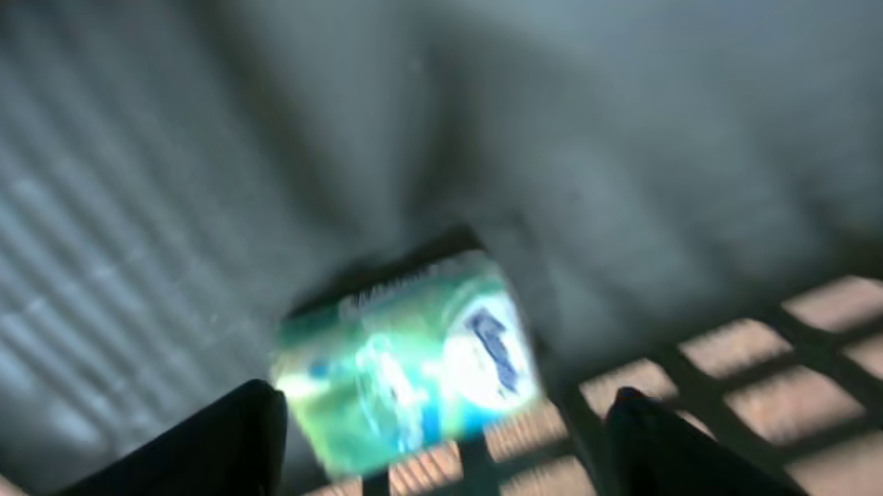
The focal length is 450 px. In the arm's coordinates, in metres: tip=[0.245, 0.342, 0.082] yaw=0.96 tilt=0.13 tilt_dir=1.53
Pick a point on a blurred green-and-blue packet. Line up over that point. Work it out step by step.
Blurred green-and-blue packet: pixel (407, 360)
Where the gripper would land: (428, 333)
Error right in the image ≈ -0.006 m
Error up in the image ≈ -0.008 m
Image right, in the arm's axes = (cos(yaw), sin(yaw)) = (cos(0.96), sin(0.96)) = (0.574, 0.819)
Image up, in the arm's axes = (-sin(yaw), cos(yaw)) = (-0.819, 0.574)
Move = error right * image right + error up * image up = -0.006 * (0.574, 0.819) + (-0.008) * (-0.819, 0.574) = (0.003, -0.010) m
Goal = tip + move = (0.245, 0.342) + (0.003, -0.010) = (0.248, 0.332) m
Length of the move = sqrt(0.003^2 + (-0.010)^2) = 0.010 m
Lined up before the move (within 0.02 m)? 0.010 < 0.02, so yes
